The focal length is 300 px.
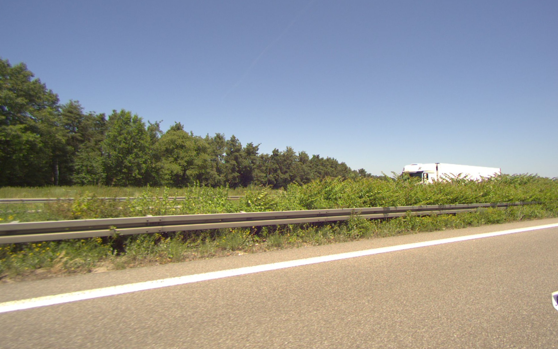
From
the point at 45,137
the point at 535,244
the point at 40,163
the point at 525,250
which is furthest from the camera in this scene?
the point at 45,137

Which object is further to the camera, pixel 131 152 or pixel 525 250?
pixel 131 152

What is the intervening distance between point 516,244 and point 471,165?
3289cm

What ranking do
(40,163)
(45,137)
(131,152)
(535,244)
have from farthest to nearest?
(131,152)
(45,137)
(40,163)
(535,244)

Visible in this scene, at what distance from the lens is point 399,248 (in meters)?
6.35

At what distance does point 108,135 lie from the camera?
55.8m

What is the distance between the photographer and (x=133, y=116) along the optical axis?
5875 cm

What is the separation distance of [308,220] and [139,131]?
60.5 m

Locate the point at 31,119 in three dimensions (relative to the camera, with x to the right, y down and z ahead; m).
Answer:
(-34.48, -7.42, 41.27)

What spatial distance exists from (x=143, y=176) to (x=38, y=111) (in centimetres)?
2260

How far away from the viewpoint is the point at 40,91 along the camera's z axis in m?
45.4

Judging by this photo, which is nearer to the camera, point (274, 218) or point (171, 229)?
point (171, 229)

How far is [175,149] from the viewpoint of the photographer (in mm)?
60626

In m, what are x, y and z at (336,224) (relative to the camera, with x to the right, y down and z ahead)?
(1.53, 1.28, 7.89)

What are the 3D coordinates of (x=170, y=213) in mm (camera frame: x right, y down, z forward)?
(-2233, 766, 6063)

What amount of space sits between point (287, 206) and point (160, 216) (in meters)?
2.98

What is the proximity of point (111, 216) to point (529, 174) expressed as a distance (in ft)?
64.7

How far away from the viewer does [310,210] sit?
7.30m

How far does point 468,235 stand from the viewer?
26.4 ft

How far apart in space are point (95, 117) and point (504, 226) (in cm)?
6675

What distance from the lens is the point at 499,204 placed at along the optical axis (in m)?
12.4

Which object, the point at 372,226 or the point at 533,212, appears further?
the point at 533,212

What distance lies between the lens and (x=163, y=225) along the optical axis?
5.64m
